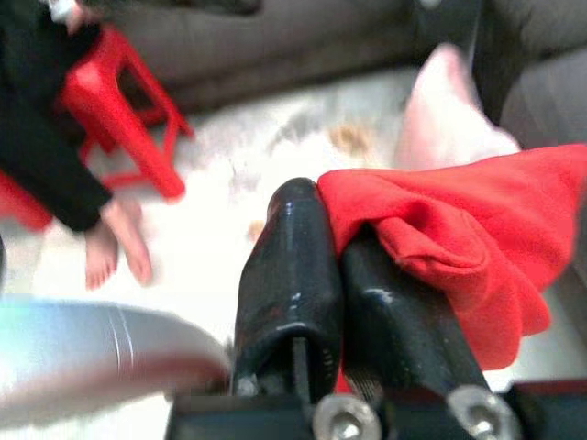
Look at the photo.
Can you tell me whether the red cloth @ [459, 248] or the point at [169, 223] is closer to the camera?
Options: the red cloth @ [459, 248] | the point at [169, 223]

the red cloth @ [459, 248]

Please give distance of the red cloth @ [459, 248] from the red stool @ [120, 120].
Options: 48.3cm | 96.2cm | 191.7cm | 24.2cm

96.2cm

In this photo, does the point at [287, 136] lie less than 300cm from the point the shot was taken from?
Options: No | Yes

Yes

